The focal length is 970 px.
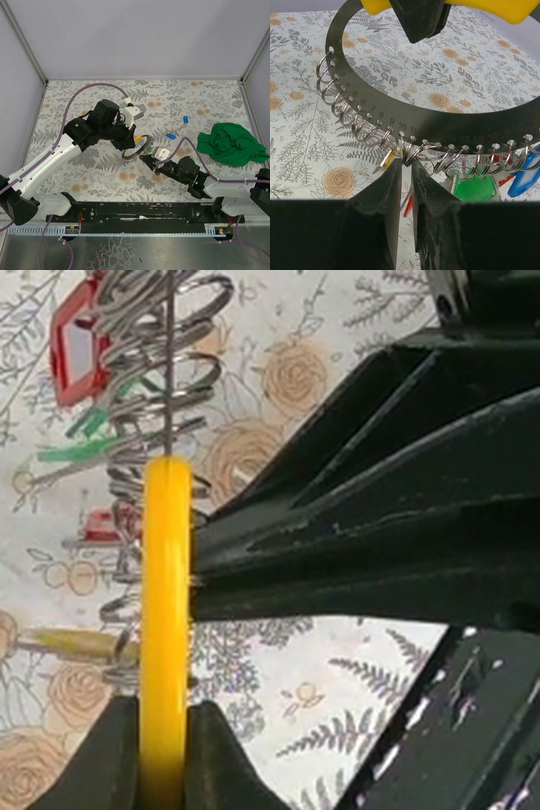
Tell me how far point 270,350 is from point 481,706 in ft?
0.57

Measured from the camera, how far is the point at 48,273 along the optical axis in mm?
358

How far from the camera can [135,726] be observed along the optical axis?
0.12m

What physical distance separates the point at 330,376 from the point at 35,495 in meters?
0.13

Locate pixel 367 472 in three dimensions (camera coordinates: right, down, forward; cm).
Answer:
(1.9, -1.3, 19.8)

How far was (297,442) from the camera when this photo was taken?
236mm

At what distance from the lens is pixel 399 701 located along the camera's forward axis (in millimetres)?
409

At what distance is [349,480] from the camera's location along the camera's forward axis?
21.7 centimetres

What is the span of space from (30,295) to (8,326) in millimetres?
14

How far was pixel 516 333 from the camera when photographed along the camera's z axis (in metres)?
0.21

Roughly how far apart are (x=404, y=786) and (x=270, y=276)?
215 mm

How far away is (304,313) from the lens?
39.3 centimetres

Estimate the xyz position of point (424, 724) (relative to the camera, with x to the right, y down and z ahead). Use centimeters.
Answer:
(6.4, 7.8, 41.1)

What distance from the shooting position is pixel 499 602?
19.7cm

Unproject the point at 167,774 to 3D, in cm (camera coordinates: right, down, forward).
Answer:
(-1.2, 2.8, 11.4)

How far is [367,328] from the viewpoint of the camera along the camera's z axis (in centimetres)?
40.2

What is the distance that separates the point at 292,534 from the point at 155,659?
0.297ft

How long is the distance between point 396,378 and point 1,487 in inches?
6.93
